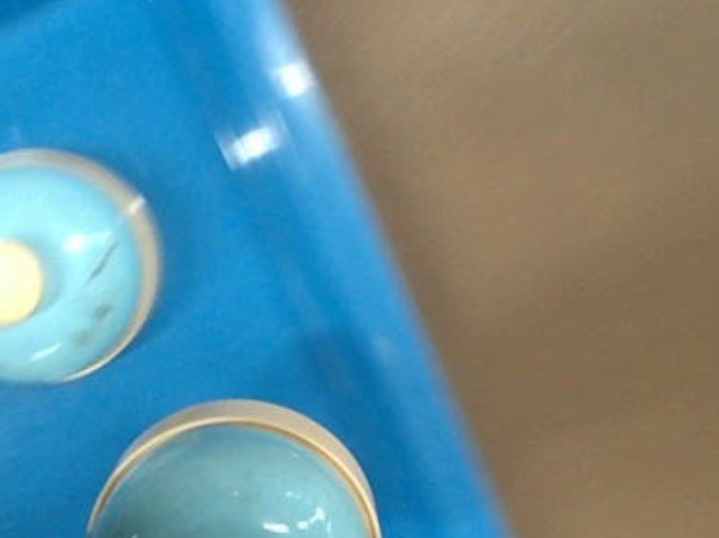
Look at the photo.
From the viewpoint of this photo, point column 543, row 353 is 9.1 inches away.
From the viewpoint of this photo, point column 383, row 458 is 8.6 inches away.
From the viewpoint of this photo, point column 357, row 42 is 8.4 inches away.
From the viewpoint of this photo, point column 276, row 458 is 5.4 inches away.
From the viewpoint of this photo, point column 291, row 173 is 7.3 inches away.
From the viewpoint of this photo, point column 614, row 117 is 8.9 inches away.
